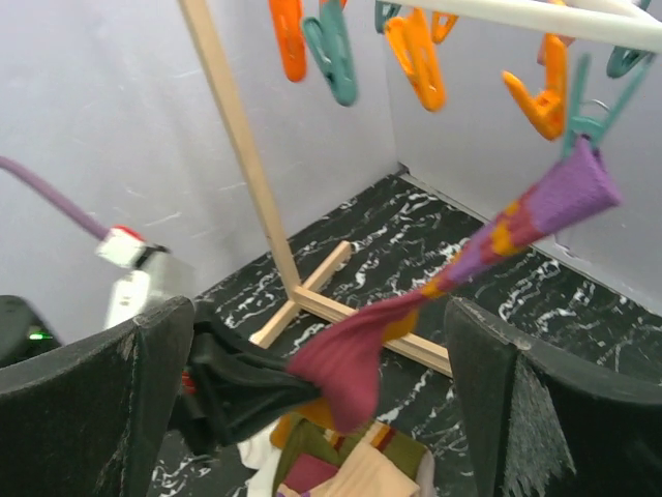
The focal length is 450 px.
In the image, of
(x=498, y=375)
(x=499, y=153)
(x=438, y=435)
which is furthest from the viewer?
(x=499, y=153)

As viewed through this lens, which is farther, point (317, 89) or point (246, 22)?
point (317, 89)

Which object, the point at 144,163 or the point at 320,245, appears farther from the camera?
the point at 320,245

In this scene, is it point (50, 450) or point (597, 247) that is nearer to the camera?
point (50, 450)

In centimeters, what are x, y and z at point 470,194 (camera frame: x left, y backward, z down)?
(-25.0, -80.1, -9.7)

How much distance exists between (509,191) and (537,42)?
233 mm

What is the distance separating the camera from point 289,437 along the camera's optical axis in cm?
50.9

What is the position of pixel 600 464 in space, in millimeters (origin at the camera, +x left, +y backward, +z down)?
(-38, -61, 30)

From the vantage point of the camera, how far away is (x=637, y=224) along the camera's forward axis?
56.7cm

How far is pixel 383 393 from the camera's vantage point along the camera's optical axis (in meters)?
0.579

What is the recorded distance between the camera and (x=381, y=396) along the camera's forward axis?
0.576 metres

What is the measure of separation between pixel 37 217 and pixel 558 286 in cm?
73.1

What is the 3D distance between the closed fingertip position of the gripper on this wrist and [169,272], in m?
0.134

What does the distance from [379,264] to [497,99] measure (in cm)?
30.9

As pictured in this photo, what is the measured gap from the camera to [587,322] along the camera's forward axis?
23.42 inches

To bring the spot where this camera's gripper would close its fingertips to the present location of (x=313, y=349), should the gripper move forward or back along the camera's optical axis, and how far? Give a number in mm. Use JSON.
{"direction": "forward", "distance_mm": 180}

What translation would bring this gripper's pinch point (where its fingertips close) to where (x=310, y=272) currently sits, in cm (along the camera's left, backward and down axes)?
(2.9, -61.4, 2.2)

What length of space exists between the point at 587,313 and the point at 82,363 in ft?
2.160

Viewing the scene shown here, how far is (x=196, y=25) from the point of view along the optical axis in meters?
0.422

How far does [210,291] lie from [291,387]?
18.84 inches

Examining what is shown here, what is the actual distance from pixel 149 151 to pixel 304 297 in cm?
30.7

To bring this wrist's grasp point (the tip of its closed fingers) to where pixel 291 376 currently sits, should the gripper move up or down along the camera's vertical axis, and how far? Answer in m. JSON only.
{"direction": "down", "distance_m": 0.077}

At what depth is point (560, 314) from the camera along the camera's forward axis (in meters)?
0.613

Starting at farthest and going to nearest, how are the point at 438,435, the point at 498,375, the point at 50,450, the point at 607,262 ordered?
the point at 607,262 → the point at 438,435 → the point at 498,375 → the point at 50,450

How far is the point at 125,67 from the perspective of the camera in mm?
579

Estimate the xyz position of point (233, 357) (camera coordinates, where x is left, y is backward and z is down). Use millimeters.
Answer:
(66, -306, 74)

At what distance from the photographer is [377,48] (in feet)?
2.592
